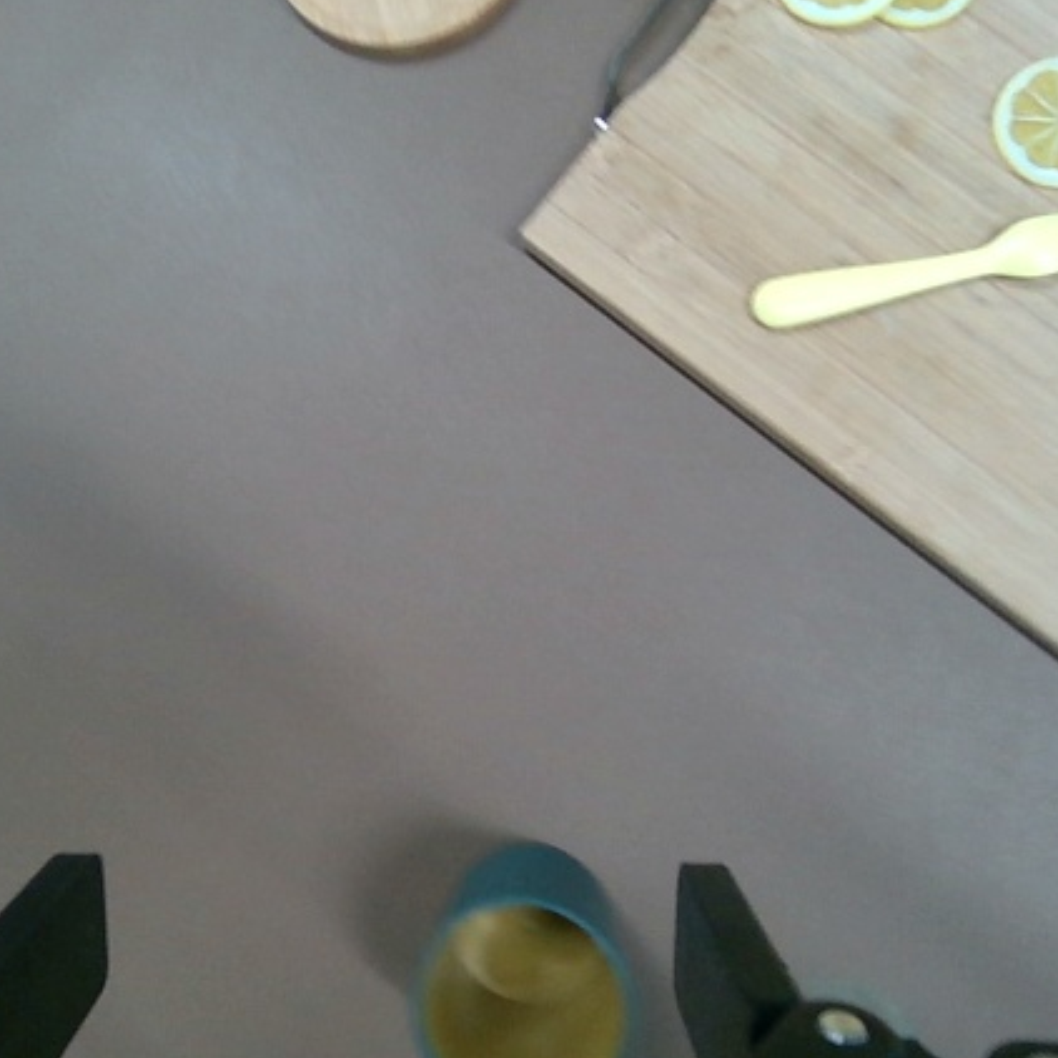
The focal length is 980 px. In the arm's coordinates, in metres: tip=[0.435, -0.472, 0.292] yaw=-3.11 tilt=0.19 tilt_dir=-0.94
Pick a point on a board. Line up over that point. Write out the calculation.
Board: at (946, 312)
Spot straight below the gripper: (501, 718)
Gap right in the picture ≈ 0.204 m
Gap up in the picture ≈ 0.179 m
Picture right, in the arm's axes = (cos(yaw), sin(yaw)) = (cos(-3.11), sin(-3.11)) = (-1.000, -0.032)
Picture up, in the arm's axes = (-sin(yaw), cos(yaw)) = (0.032, -1.000)
Move = gap right × picture right + gap up × picture up = 0.204 × (-1.000, -0.032) + 0.179 × (0.032, -1.000) = (-0.198, -0.186) m
New position = tip + move = (0.435, -0.472) + (-0.198, -0.186) = (0.237, -0.658) m
Distance to move = √((-0.198)² + (-0.186)²) = 0.272 m
Already lined up (within 0.02 m)? 0.272 ≥ 0.02, so no
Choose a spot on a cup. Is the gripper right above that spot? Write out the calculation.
Cup: at (522, 999)
Spot straight below the gripper: (501, 718)
Gap right in the picture ≈ 0.008 m
Gap up in the picture ≈ -0.123 m
Picture right, in the arm's axes = (cos(yaw), sin(yaw)) = (cos(-3.11), sin(-3.11)) = (-1.000, -0.032)
Picture up, in the arm's axes = (-sin(yaw), cos(yaw)) = (0.032, -1.000)
Move = gap right × picture right + gap up × picture up = 0.008 × (-1.000, -0.032) + (-0.123) × (0.032, -1.000) = (-0.012, 0.123) m
New position = tip + move = (0.435, -0.472) + (-0.012, 0.123) = (0.423, -0.349) m
Distance to move = √((-0.012)² + 0.123²) = 0.124 m
Lined up (within 0.02 m)? 0.124 ≥ 0.02, so no
